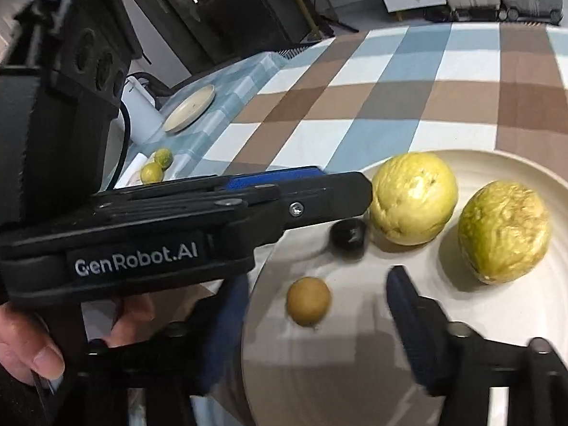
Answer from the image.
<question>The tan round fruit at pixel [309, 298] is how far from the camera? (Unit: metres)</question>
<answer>0.155 metres</answer>
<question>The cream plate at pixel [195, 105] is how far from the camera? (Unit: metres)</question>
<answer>0.784 metres</answer>
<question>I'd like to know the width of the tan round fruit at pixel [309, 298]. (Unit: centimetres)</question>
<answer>2.5 centimetres</answer>
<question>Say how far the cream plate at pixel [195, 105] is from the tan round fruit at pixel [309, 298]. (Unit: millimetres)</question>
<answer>794 millimetres</answer>
